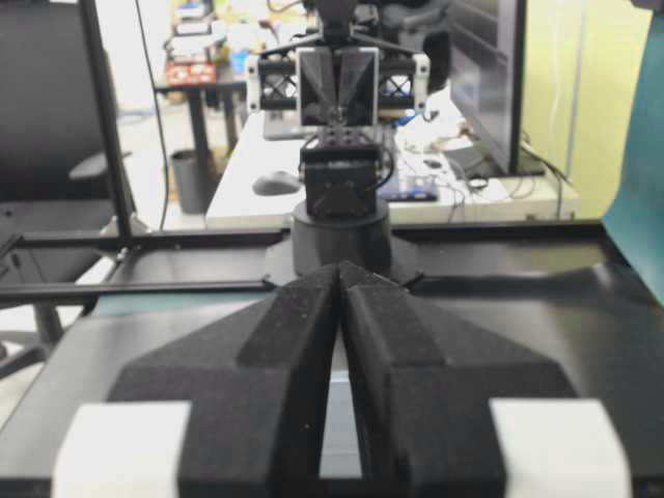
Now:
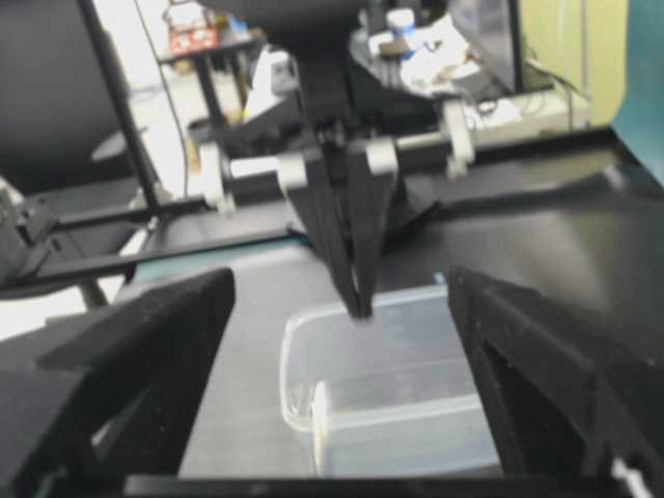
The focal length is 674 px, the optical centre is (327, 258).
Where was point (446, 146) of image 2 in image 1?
moved
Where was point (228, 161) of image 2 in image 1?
moved
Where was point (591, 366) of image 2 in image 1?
on the gripper
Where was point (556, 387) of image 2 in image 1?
on the gripper
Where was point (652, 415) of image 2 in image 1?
on the gripper
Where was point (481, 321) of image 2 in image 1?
on the gripper
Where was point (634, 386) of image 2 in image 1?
on the gripper
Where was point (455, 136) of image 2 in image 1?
moved
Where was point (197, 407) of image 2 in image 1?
on the gripper
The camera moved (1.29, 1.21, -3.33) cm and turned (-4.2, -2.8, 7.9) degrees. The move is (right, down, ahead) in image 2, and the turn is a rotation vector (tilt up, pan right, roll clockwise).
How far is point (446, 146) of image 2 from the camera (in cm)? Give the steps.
Same point in image 1: it moved, so can't triangulate
Depth ~ 33.6 cm
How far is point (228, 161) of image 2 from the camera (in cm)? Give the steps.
Same point in image 1: it moved, so can't triangulate
Depth ~ 35.4 cm
